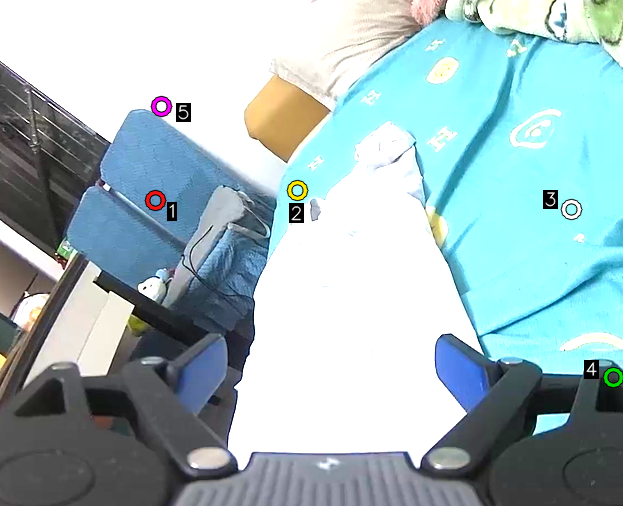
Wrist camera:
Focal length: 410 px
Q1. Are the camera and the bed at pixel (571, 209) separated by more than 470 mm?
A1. no

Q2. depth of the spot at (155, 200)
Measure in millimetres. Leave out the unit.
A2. 1533

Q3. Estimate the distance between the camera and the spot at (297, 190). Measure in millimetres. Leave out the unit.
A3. 956

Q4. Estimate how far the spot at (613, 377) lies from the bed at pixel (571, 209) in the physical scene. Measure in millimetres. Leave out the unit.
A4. 315

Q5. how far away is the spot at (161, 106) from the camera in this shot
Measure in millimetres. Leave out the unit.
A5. 1361

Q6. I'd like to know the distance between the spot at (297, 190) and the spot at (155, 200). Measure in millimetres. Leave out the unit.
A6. 824

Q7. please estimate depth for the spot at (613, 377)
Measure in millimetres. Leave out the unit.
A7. 73

